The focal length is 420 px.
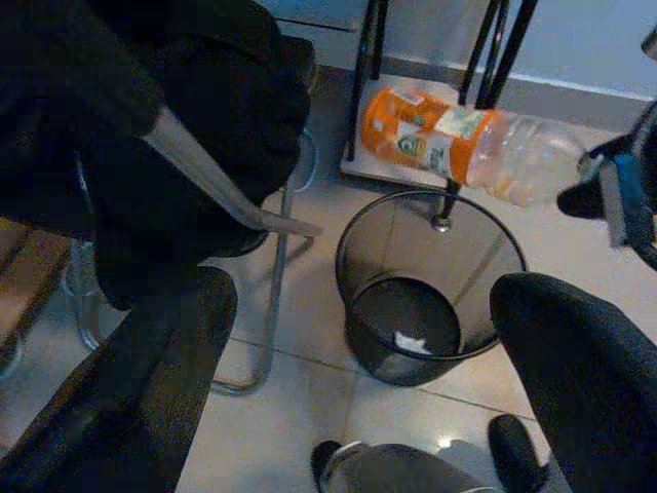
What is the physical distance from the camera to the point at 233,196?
0.330 meters

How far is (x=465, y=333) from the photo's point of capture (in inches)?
27.78

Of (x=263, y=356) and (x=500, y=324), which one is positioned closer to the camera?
(x=500, y=324)

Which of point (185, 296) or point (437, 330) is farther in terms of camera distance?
point (437, 330)

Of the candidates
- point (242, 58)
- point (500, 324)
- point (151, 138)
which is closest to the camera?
point (500, 324)

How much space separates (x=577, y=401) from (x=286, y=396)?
2.215 feet

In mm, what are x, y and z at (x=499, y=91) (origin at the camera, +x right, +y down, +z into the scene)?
(246, -229, 608)

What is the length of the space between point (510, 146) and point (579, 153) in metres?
0.042

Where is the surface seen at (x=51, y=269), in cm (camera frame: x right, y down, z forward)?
(-51.1, 4.0, 75.2)

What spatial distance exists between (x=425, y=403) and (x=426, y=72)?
76.0 cm

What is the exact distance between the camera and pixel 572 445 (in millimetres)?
71

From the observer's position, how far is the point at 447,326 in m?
0.737

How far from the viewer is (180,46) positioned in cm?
31.0

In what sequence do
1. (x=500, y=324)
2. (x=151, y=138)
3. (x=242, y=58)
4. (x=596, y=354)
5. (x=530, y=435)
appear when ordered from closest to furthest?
1. (x=596, y=354)
2. (x=500, y=324)
3. (x=151, y=138)
4. (x=242, y=58)
5. (x=530, y=435)

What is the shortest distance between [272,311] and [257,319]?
4.2 centimetres

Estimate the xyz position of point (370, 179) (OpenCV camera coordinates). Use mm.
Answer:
(83, -149, 907)

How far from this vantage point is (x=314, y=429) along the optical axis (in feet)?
2.204

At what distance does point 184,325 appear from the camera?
7.3 cm

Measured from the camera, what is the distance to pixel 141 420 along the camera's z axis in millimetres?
60

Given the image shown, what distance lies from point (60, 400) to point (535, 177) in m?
0.290

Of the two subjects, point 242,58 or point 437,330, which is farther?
point 437,330

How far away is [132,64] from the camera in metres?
0.179

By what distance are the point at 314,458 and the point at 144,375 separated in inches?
26.00
